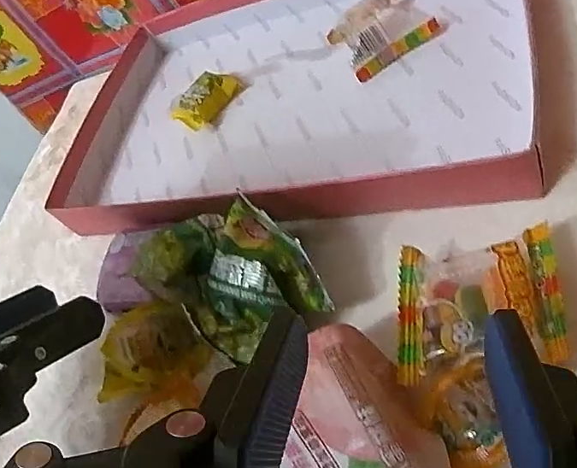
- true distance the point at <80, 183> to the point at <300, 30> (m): 0.176
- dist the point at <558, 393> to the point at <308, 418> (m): 0.094
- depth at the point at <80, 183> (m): 0.329
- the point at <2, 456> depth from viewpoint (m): 0.267
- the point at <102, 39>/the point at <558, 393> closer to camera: point at <558, 393>
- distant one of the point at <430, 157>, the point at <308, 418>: point at <430, 157>
